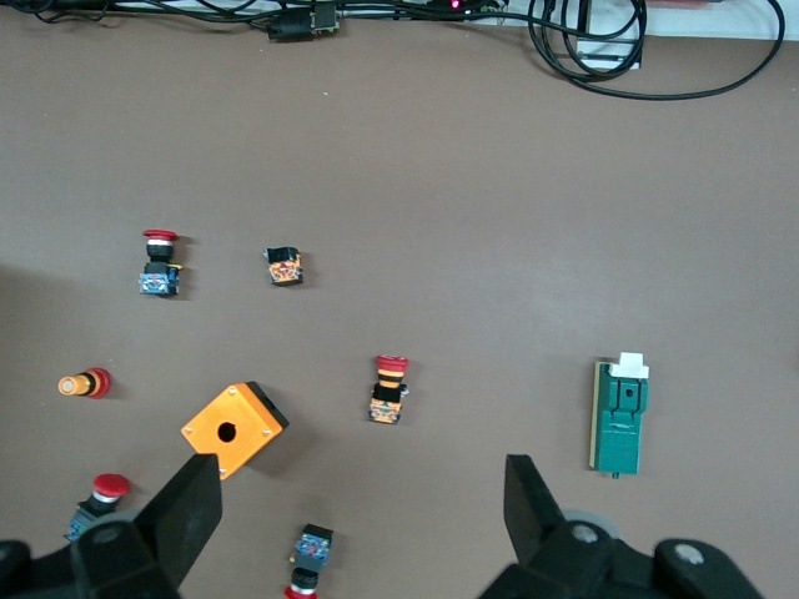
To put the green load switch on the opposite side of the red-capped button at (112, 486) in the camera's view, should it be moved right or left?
left
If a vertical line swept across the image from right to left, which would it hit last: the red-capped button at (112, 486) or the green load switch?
the red-capped button
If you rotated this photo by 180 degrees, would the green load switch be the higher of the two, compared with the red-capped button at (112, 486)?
no
